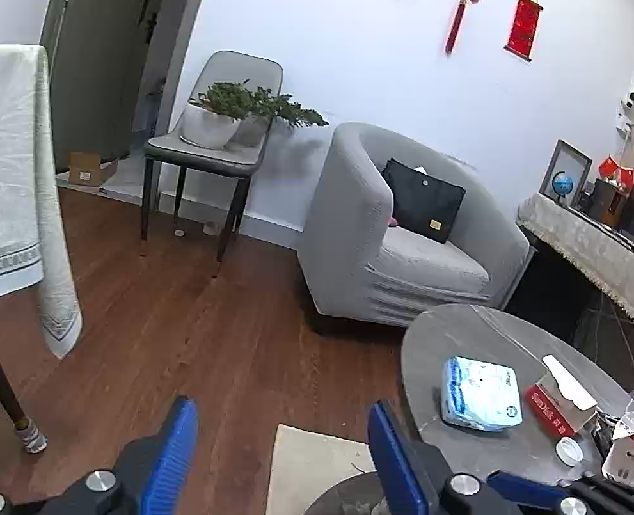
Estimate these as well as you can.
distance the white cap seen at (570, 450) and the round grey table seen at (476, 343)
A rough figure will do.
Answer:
about 18 centimetres
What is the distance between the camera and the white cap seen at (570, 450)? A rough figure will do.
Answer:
about 28 centimetres
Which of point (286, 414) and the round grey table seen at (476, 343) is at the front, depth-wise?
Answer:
the round grey table seen at (476, 343)
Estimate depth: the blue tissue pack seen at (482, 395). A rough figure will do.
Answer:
about 30 centimetres
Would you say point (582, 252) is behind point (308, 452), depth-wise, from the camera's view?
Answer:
yes
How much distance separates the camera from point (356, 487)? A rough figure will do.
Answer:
about 63 centimetres
